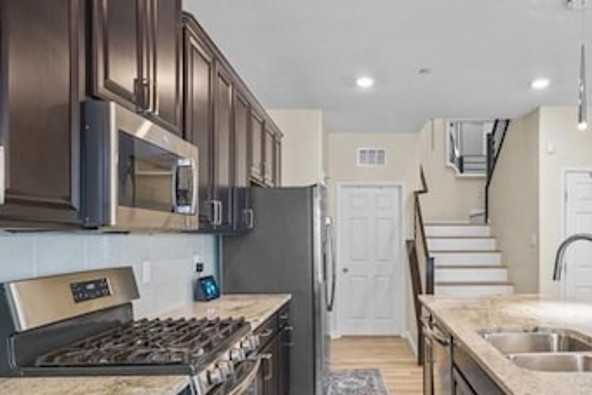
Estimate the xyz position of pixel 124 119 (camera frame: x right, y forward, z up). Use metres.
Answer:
(-0.53, 1.69, 0.24)

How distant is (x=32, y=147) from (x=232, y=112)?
2.14m

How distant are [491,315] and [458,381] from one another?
62 cm

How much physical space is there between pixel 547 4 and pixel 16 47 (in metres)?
2.88

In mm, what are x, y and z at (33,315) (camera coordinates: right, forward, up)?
(-869, 1769, -412)

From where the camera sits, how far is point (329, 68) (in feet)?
14.2

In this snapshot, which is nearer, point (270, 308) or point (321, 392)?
point (270, 308)

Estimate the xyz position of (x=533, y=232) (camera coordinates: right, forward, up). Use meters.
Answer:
(2.64, 5.07, -0.38)

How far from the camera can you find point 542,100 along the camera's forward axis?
4.90 meters

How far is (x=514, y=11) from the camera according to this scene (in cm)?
309

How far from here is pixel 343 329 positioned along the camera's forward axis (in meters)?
6.43

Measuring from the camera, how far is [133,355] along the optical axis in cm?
172

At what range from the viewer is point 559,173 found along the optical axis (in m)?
5.03

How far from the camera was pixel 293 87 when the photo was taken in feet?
16.0

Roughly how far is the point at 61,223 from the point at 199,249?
221cm

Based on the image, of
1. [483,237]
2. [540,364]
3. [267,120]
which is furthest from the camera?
[483,237]

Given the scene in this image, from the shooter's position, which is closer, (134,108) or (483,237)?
(134,108)

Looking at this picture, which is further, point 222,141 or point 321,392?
point 321,392

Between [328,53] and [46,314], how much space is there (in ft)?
9.41

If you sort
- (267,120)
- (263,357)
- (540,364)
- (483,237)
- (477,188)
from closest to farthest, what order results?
(540,364), (263,357), (267,120), (483,237), (477,188)

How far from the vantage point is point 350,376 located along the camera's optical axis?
4553mm

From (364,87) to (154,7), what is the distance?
2993 millimetres

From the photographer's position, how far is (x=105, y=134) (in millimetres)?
1608
